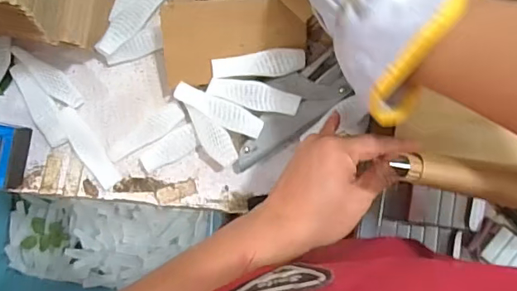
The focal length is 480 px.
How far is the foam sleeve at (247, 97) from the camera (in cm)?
44.3
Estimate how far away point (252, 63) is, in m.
0.446
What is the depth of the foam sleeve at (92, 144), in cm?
47.5
